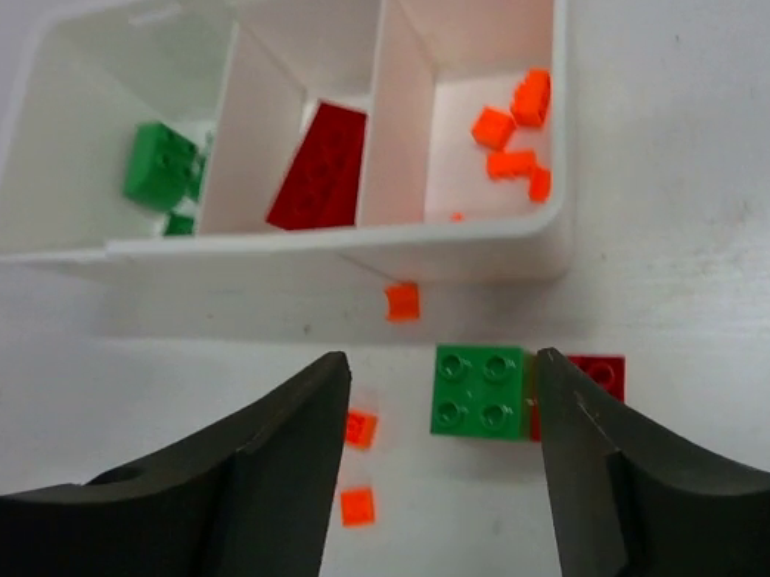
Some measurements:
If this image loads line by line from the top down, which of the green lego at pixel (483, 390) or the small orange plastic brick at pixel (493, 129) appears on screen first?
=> the small orange plastic brick
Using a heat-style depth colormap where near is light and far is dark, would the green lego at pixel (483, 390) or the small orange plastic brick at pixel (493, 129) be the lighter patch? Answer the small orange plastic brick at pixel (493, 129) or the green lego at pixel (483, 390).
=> the green lego
